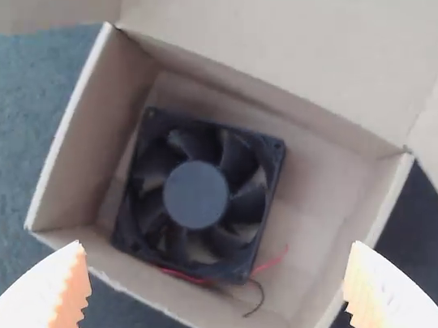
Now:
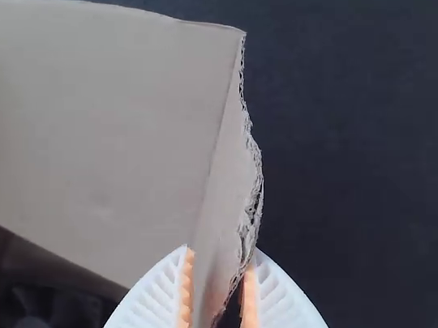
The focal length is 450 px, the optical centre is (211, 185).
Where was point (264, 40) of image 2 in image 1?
out of view
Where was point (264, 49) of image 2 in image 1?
out of view
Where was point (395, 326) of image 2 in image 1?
out of view
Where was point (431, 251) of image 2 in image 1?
out of view
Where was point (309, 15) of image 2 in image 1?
out of view
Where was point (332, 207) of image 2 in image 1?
out of view
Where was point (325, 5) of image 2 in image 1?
out of view
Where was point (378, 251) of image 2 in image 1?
out of view
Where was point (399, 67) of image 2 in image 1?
out of view
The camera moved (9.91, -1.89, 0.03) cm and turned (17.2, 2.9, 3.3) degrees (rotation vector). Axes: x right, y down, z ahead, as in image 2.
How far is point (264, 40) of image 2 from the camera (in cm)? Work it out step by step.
Match in image 1: out of view, so can't triangulate
Depth by eye ≈ 34.3 cm
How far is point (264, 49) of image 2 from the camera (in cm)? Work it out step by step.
Match in image 1: out of view, so can't triangulate
Depth by eye ≈ 34.0 cm
